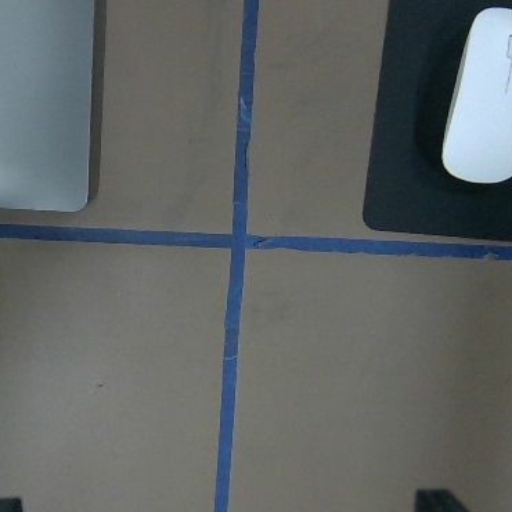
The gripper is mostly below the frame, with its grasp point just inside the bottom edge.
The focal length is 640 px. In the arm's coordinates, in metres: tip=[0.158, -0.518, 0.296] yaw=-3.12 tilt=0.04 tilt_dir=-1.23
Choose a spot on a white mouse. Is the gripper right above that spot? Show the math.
White mouse: pixel (501, 89)
Where the gripper would land: (190, 324)
Offset right in the image ≈ 0.201 m
Offset up in the image ≈ 0.153 m
Image right, in the arm's axes = (cos(yaw), sin(yaw)) = (cos(-3.12), sin(-3.12)) = (-1.000, -0.022)
Image up, in the arm's axes = (-sin(yaw), cos(yaw)) = (0.022, -1.000)
Move = offset right * image right + offset up * image up = 0.201 * (-1.000, -0.022) + 0.153 * (0.022, -1.000) = (-0.198, -0.157) m
New position = tip + move = (0.158, -0.518) + (-0.198, -0.157) = (-0.040, -0.675) m
Distance to move = sqrt((-0.198)^2 + (-0.157)^2) = 0.253 m
Lined up (within 0.02 m)? 0.253 >= 0.02, so no
